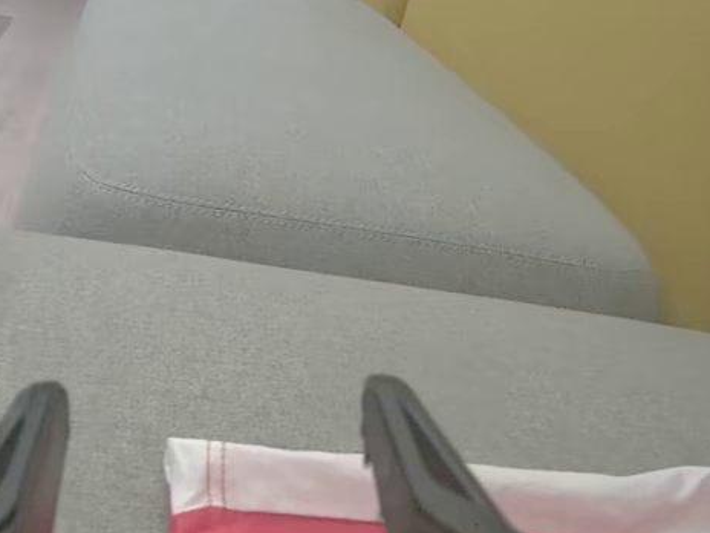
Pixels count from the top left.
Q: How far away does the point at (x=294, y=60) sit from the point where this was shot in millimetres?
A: 865 mm
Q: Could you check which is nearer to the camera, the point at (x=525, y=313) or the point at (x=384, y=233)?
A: the point at (x=525, y=313)
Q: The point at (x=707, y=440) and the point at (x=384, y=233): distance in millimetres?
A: 301 mm
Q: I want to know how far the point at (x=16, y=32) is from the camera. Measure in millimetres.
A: 2009 mm
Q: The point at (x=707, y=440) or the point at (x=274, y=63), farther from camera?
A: the point at (x=274, y=63)
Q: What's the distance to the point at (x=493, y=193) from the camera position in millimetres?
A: 698 mm
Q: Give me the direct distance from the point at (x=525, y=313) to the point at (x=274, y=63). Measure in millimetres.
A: 488 mm
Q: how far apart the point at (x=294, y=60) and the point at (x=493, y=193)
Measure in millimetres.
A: 303 mm
